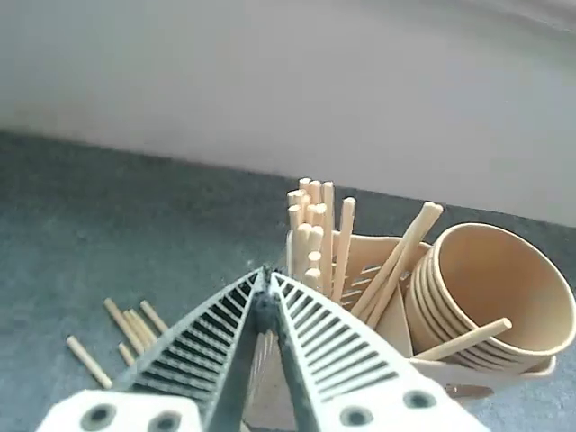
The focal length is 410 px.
<question>What's the depth of the loose chopsticks at [127, 334] in this frame? I need it in cm.</question>
<answer>31.0</answer>
<question>Give me the depth of the basket at [373, 269]. I need it in cm.</question>
<answer>25.0</answer>
<question>What's the extra depth of the pale wall at [271, 73] beyond the spot at pixel [383, 286]? I need it in cm.</question>
<answer>13.8</answer>
<question>How far into the scene is the spot at pixel [326, 237], counting from the camera? I need it in cm.</question>
<answer>20.5</answer>
<question>Is the spot at pixel [523, 220] less than 40 cm out from the lens? Reply YES or NO.</question>
<answer>NO</answer>
<question>Tell me how far into the scene the spot at pixel [328, 36] sits, measured from the camera. I need it in cm.</question>
<answer>36.1</answer>
<question>Compare the depth of the spot at pixel [211, 401] and the spot at pixel [244, 195]; which is closer to the camera?</question>
<answer>spot at pixel [211, 401]</answer>
<question>Q: distance between the pale wall at [271, 73] and the basket at [373, 269]? I need it in cm.</question>
<answer>22.6</answer>
